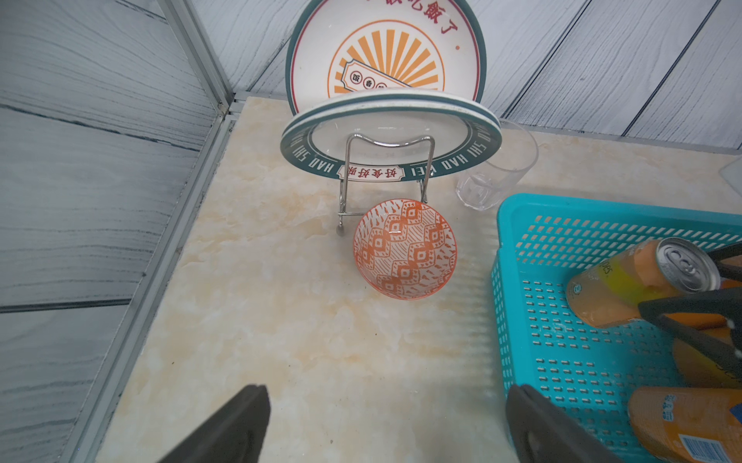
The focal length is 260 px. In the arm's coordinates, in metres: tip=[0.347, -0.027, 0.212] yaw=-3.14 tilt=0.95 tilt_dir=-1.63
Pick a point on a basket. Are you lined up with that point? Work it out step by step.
Basket: at (586, 365)
Where the gripper would land, going straight down: (363, 390)
Error right in the picture ≈ 0.255 m
Error up in the picture ≈ 0.023 m
Picture right, in the arm's axes = (cos(yaw), sin(yaw)) = (cos(-3.14), sin(-3.14)) = (-1.000, -0.002)
Picture up, in the arm's axes = (-sin(yaw), cos(yaw)) = (0.002, -1.000)
Move = error right * picture right + error up * picture up = 0.255 * (-1.000, -0.002) + 0.023 * (0.002, -1.000) = (-0.255, -0.024) m
New position = tip + move = (0.347, -0.027) + (-0.255, -0.024) = (0.092, -0.051) m
Length of the move = sqrt((-0.255)^2 + (-0.024)^2) = 0.256 m
Lined up (within 0.02 m)? 0.256 >= 0.02, so no
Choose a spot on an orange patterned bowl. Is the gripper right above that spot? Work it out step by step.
Orange patterned bowl: at (403, 240)
Where the gripper would land, going straight down: (363, 390)
Error right in the picture ≈ 0.046 m
Error up in the picture ≈ 0.159 m
Picture right, in the arm's axes = (cos(yaw), sin(yaw)) = (cos(-3.14), sin(-3.14)) = (-1.000, -0.002)
Picture up, in the arm's axes = (-sin(yaw), cos(yaw)) = (0.002, -1.000)
Move = error right * picture right + error up * picture up = 0.046 * (-1.000, -0.002) + 0.159 * (0.002, -1.000) = (-0.046, -0.159) m
New position = tip + move = (0.347, -0.027) + (-0.046, -0.159) = (0.301, -0.186) m
Length of the move = sqrt((-0.046)^2 + (-0.159)^2) = 0.166 m
Lined up (within 0.02 m)? 0.166 >= 0.02, so no
